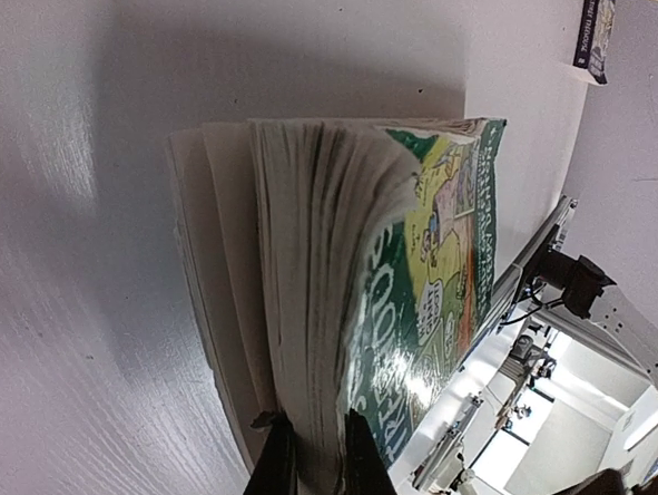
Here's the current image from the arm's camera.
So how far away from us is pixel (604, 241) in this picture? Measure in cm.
Looking through the camera, pixel (604, 241) is about 67.0 cm away.
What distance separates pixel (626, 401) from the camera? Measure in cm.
The distance between the lens and pixel (626, 401) is 335.0 cm.
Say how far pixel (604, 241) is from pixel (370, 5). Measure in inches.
The real-world distance between pixel (604, 241) and pixel (370, 5) is approximately 31.3 in.
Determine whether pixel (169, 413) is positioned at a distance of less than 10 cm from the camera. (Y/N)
N
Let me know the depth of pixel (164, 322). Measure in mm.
The range from the camera to pixel (164, 322) is 126 mm.
